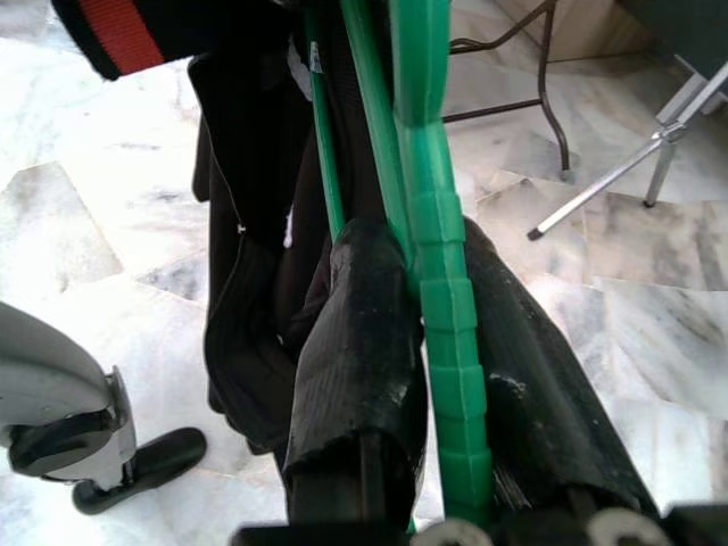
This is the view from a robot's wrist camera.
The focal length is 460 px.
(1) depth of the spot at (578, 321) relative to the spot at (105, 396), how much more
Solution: By about 0.636 metres.
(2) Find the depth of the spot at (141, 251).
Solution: It's about 0.937 metres away.
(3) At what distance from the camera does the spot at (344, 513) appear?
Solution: That's 0.068 metres.
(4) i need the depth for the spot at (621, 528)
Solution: It's roughly 0.061 metres from the lens.
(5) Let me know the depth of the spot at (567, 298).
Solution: I'd estimate 1.072 metres.
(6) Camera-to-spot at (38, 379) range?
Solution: The spot at (38, 379) sits about 0.332 metres away.
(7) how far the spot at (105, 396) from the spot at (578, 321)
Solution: Around 0.959 metres.
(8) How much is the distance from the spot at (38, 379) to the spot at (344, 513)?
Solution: Around 0.355 metres, point to point.
